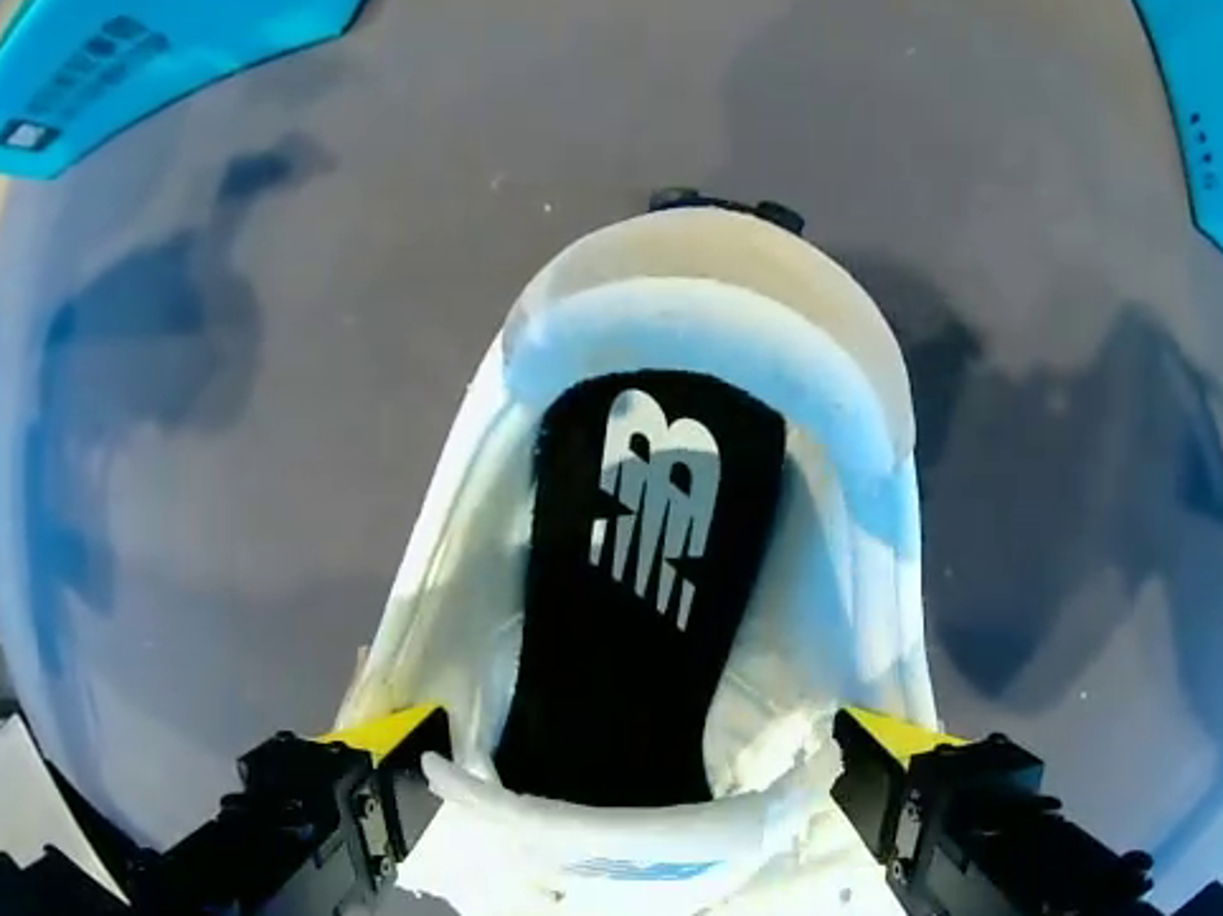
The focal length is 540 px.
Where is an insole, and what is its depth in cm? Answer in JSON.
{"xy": [660, 460], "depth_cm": 12.4}
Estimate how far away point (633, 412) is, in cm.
12.1
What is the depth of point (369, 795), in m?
0.07
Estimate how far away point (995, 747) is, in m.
0.07
